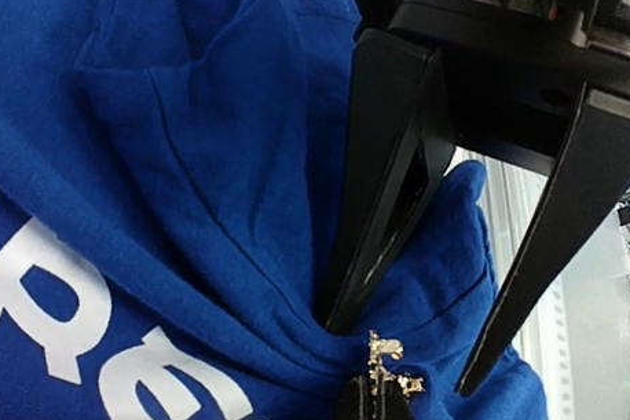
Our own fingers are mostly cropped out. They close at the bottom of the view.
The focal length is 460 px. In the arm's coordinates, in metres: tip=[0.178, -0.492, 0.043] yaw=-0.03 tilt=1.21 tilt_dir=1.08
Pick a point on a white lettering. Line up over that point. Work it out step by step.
White lettering: at (35, 247)
Spot straight below the gripper: (303, 402)
Gap right in the picture ≈ -0.070 m
Gap up in the picture ≈ 0.021 m
Picture right, in the arm's axes = (cos(yaw), sin(yaw)) = (cos(-0.03), sin(-0.03)) = (1.000, -0.030)
Picture up, in the arm's axes = (-sin(yaw), cos(yaw)) = (0.030, 1.000)
Move = gap right × picture right + gap up × picture up = -0.070 × (1.000, -0.030) + 0.021 × (0.030, 1.000) = (-0.069, 0.023) m
Target = tip + move = (0.178, -0.492) + (-0.069, 0.023) = (0.109, -0.469) m
Length of the move = √((-0.069)² + 0.023²) = 0.073 m
Lined up already (within 0.02 m)? 0.073 ≥ 0.02, so no
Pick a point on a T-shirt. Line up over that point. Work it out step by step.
T-shirt: at (135, 81)
Spot straight below the gripper: (303, 402)
Gap right in the picture ≈ -0.063 m
Gap up in the picture ≈ 0.057 m
Picture right, in the arm's axes = (cos(yaw), sin(yaw)) = (cos(-0.03), sin(-0.03)) = (1.000, -0.030)
Picture up, in the arm's axes = (-sin(yaw), cos(yaw)) = (0.030, 1.000)
Move = gap right × picture right + gap up × picture up = -0.063 × (1.000, -0.030) + 0.057 × (0.030, 1.000) = (-0.061, 0.059) m
Target = tip + move = (0.178, -0.492) + (-0.061, 0.059) = (0.117, -0.433) m
Length of the move = √((-0.061)² + 0.059²) = 0.085 m
Lined up already (within 0.02 m)? 0.085 ≥ 0.02, so no
